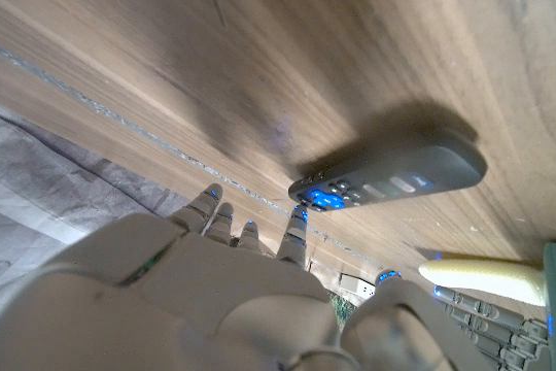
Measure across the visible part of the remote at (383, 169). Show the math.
Real size ≈ 12.2 cm
Edges: (290, 186), (479, 153)
Size in pixels = √((479 - 290)² + (186 - 153)²) = 192 px
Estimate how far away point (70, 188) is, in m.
0.405
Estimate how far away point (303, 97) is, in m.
0.121
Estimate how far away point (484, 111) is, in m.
0.094
